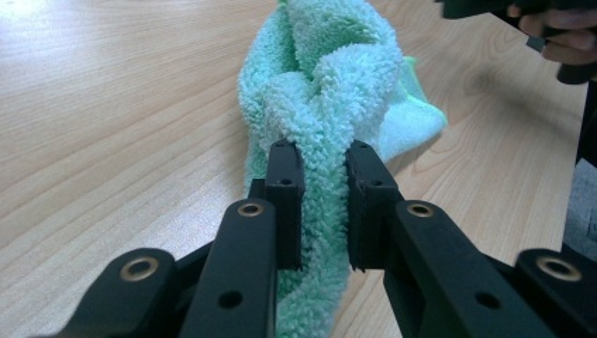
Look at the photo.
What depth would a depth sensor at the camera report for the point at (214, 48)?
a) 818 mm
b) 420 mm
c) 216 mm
c)
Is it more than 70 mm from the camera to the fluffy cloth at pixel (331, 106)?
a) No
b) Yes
b)
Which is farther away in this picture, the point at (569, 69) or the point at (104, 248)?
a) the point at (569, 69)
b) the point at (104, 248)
a)
